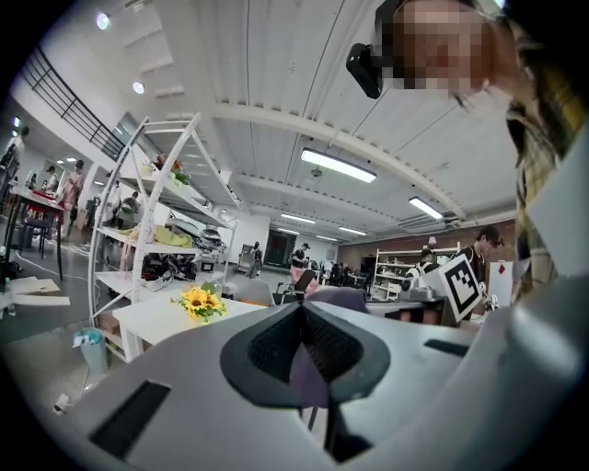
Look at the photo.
**Question:** Between the surface at (326, 193) and the surface at (330, 201), how far is it? Tell me briefly.
**Answer:** Between the surface at (330, 201) and the surface at (326, 193), the distance is 24 centimetres.

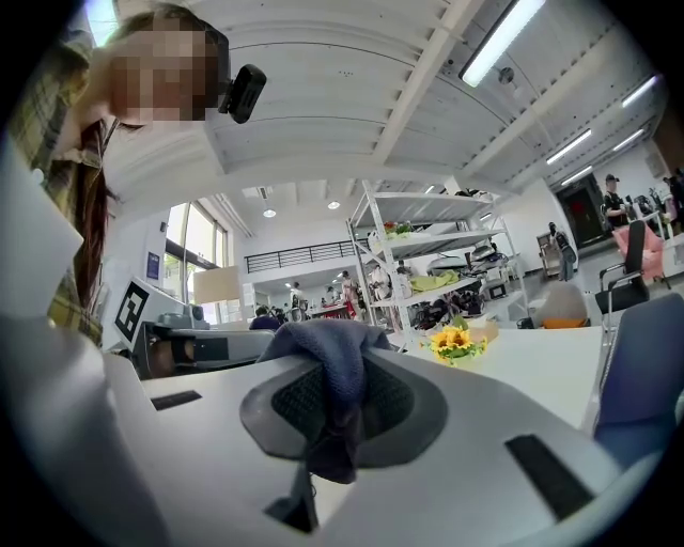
**Question:** Between the surface at (405, 244) and the surface at (422, 166), how far is it? Tell me briefly.
**Answer:** Between the surface at (422, 166) and the surface at (405, 244), the distance is 193 centimetres.

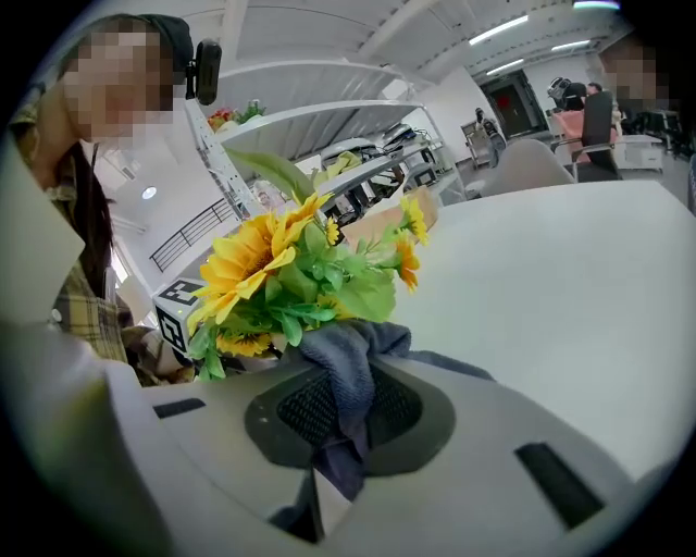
**Question:** Between the surface at (430, 203) and the surface at (219, 230), how far is it? Tell me briefly.
**Answer:** Between the surface at (219, 230) and the surface at (430, 203), the distance is 716 centimetres.

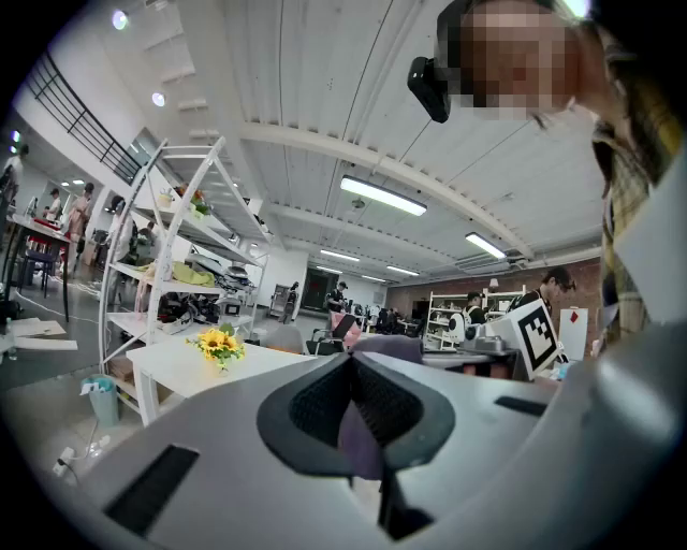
**Question:** Between the surface at (263, 189) and the surface at (288, 350), how far is it? Tell me briefly.
**Answer:** Between the surface at (288, 350) and the surface at (263, 189), the distance is 277 centimetres.

